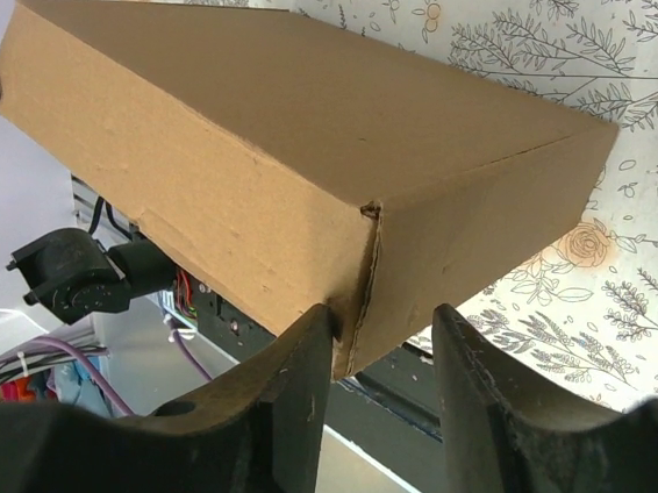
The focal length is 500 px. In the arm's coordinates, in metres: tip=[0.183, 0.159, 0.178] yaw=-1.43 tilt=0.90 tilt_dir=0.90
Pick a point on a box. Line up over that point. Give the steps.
Box: pixel (337, 172)
Where the gripper would land: (388, 306)
Gap right in the image ≈ -0.014 m
Gap up in the image ≈ 0.039 m
Image right, in the arm's axes = (cos(yaw), sin(yaw)) = (cos(-1.43), sin(-1.43)) = (0.140, -0.990)
Image up, in the arm's axes = (-sin(yaw), cos(yaw)) = (0.990, 0.140)
Move = gap right × image right + gap up × image up = -0.014 × (0.140, -0.990) + 0.039 × (0.990, 0.140) = (0.037, 0.019) m
Target = tip + move = (0.183, 0.159) + (0.037, 0.019) = (0.220, 0.178) m
Length of the move = √(0.037² + 0.019²) = 0.042 m
Lined up before moving (within 0.02 m)? 0.042 ≥ 0.02, so no
